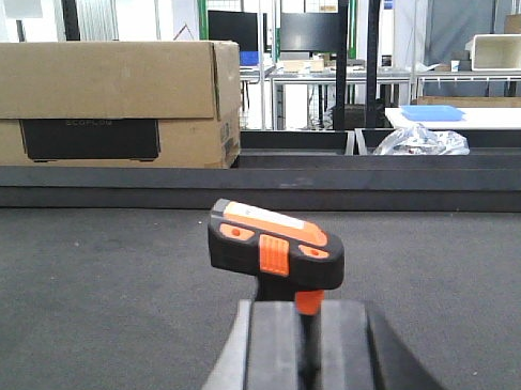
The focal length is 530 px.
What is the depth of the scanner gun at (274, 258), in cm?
38.5
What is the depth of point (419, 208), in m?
0.934
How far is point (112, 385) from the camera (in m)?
0.492
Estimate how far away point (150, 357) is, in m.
0.532
